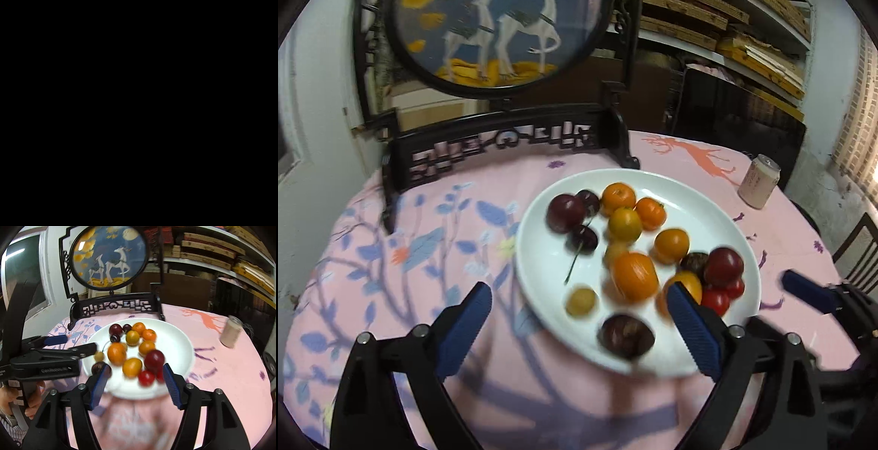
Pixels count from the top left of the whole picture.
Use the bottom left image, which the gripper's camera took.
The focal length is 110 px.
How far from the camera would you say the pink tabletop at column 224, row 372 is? 18.2 cm
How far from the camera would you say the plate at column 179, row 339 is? 26.1 cm
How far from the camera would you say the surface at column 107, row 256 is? 28.8 cm
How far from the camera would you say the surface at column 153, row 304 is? 41.1 cm
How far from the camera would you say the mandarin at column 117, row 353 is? 20.6 cm
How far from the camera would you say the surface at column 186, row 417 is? 4.3 cm
